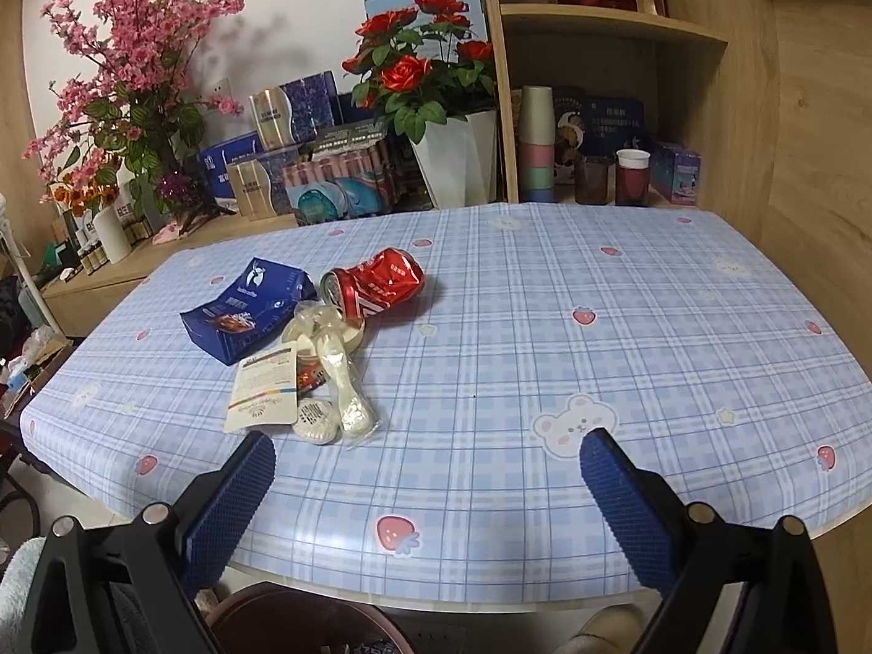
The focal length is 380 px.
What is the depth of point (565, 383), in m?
0.303
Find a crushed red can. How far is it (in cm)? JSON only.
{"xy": [364, 290], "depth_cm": 37.2}
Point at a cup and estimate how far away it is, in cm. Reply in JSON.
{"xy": [632, 161], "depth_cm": 57.5}
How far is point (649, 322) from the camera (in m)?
0.344
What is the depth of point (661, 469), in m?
0.220
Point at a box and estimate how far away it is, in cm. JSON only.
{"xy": [254, 309], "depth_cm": 44.1}
